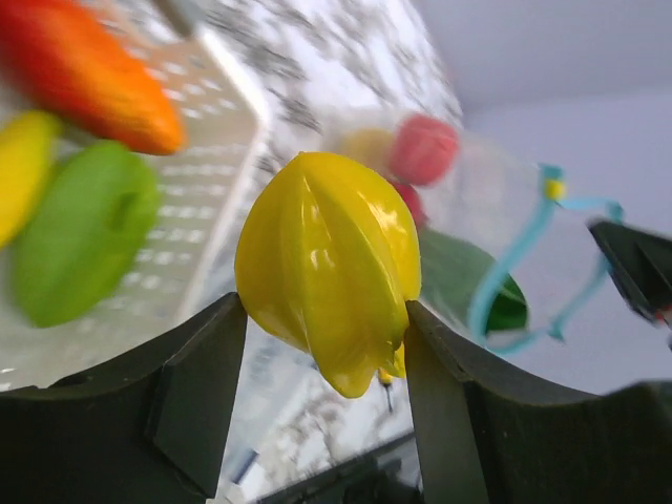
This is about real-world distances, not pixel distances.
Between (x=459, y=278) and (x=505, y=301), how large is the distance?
42mm

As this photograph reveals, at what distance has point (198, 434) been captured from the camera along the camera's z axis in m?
0.10

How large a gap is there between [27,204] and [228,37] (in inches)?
8.57

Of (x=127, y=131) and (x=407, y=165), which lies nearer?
(x=127, y=131)

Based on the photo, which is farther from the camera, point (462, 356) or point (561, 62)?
point (561, 62)

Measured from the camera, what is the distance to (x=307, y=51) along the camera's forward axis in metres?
0.42

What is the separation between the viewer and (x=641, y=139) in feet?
2.63

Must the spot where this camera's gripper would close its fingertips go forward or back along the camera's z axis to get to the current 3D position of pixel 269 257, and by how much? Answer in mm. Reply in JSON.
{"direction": "back", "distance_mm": 26}

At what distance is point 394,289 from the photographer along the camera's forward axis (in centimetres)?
11.9

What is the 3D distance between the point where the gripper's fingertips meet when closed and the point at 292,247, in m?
0.04

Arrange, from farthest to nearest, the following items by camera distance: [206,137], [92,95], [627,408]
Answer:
[206,137], [92,95], [627,408]

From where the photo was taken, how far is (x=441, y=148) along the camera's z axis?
0.37 metres

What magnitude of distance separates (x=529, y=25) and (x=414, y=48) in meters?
0.21

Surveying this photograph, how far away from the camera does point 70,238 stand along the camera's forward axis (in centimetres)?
19.0

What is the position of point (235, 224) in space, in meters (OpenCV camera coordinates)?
(-0.085, -0.027, 0.341)

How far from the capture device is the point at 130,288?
221 millimetres

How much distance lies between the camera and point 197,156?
25.2 cm

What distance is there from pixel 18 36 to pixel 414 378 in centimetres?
20.2

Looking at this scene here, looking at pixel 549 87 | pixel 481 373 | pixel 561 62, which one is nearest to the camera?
pixel 481 373

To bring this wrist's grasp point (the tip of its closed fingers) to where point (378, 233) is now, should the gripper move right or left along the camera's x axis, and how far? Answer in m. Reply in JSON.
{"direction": "right", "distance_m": 0.018}

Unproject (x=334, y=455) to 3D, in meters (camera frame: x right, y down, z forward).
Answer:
(-0.005, 0.249, 0.514)

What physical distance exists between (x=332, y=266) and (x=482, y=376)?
0.06m

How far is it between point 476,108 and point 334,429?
2.638 ft

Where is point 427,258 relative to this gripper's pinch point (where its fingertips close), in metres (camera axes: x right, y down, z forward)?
(0.083, -0.017, 0.206)

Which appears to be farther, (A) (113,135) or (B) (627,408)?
(A) (113,135)

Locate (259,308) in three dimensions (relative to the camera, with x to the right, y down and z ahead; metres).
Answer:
(-0.025, 0.016, 0.131)

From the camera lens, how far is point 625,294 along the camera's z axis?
14.09 inches
